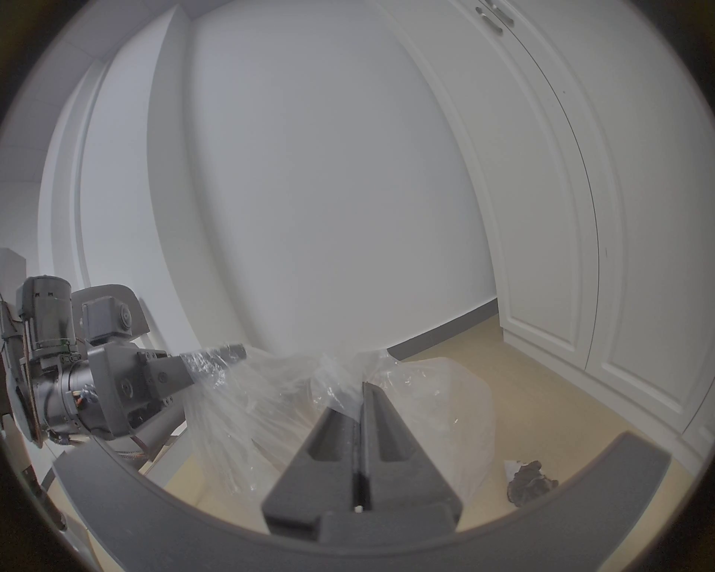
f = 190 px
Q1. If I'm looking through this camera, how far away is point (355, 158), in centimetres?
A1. 70.0 centimetres

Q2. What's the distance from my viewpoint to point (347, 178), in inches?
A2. 28.2 inches

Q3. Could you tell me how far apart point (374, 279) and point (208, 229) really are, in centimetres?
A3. 75.9 centimetres

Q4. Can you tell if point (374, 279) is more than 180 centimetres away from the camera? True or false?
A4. False

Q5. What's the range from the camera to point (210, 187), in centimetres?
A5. 64.5 centimetres

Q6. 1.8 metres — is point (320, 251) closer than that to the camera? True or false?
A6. True

